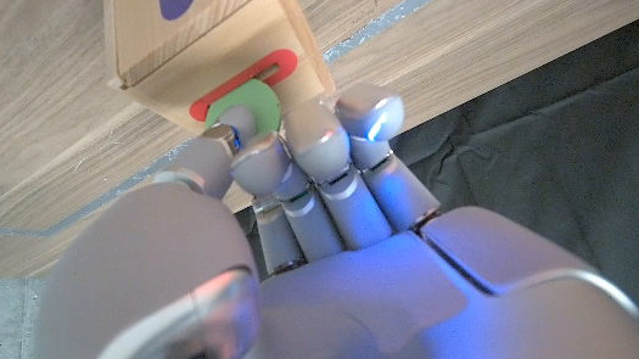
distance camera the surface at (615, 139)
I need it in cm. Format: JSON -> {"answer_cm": 42.7}
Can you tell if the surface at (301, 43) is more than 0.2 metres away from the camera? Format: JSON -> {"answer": false}
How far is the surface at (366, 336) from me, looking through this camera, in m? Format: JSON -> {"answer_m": 0.060}
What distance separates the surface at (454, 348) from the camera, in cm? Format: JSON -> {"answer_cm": 5.5}
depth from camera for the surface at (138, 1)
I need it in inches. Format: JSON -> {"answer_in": 4.9}
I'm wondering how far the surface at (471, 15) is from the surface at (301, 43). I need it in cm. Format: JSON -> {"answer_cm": 25.2}
